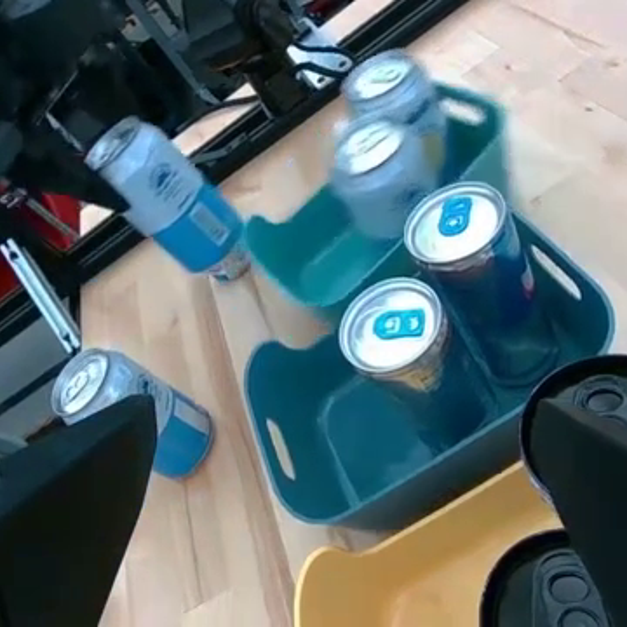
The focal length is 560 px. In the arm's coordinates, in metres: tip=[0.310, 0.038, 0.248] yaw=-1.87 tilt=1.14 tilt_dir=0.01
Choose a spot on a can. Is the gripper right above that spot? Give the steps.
Can: at (162, 199)
Spot straight below the gripper: (503, 544)
Offset right in the picture ≈ -0.181 m
Offset up in the picture ≈ 0.268 m
Picture right, in the arm's axes = (cos(yaw), sin(yaw)) = (cos(-1.87), sin(-1.87)) = (-0.295, -0.956)
Picture up, in the arm's axes = (-sin(yaw), cos(yaw)) = (0.956, -0.295)
Move = offset right × picture right + offset up × picture up = -0.181 × (-0.295, -0.956) + 0.268 × (0.956, -0.295) = (0.310, 0.094) m
Target = tip + move = (0.310, 0.038) + (0.310, 0.094) = (0.620, 0.132) m
Length of the move = √(0.310² + 0.094²) = 0.324 m
Lined up (within 0.02 m)? 0.324 ≥ 0.02, so no
